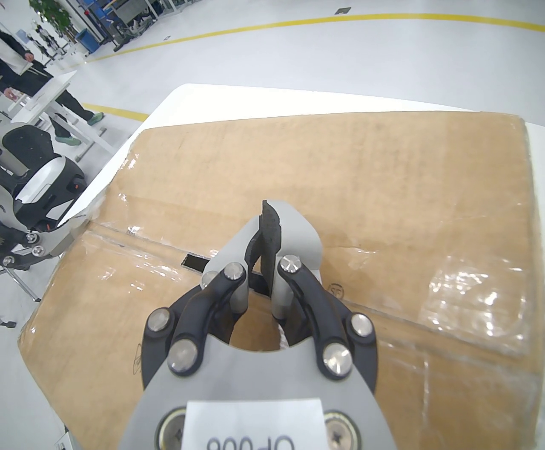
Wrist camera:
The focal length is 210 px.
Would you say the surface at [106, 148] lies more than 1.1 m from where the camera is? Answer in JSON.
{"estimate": true}

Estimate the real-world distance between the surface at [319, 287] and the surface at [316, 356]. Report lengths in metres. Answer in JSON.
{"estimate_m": 0.024}

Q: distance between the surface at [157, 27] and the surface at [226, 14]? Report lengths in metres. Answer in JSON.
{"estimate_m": 1.806}

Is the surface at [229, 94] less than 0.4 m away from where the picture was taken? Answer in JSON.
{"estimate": false}

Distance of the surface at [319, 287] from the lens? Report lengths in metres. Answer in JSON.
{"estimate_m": 0.077}

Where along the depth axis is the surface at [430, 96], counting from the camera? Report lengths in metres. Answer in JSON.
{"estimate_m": 1.027}

